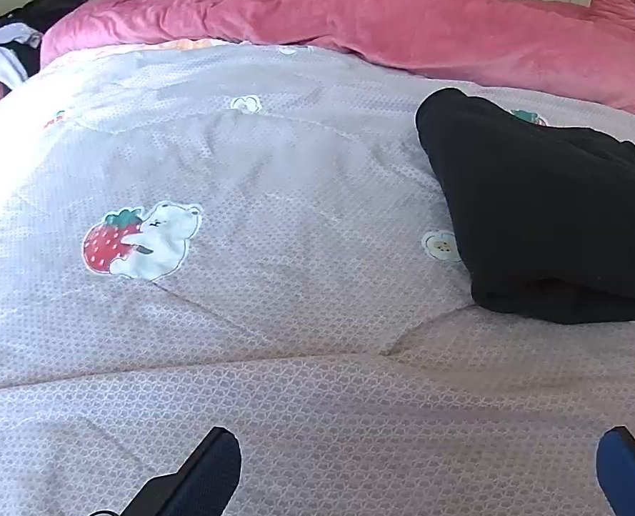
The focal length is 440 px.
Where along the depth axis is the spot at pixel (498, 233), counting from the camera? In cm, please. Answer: Approximately 23.8 centimetres.
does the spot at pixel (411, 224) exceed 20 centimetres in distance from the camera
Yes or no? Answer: Yes.
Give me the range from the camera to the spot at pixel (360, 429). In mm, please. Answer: Approximately 188 millimetres.
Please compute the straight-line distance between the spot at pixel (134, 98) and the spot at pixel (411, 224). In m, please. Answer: About 0.395 metres apart.
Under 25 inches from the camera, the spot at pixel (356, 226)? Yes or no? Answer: Yes.
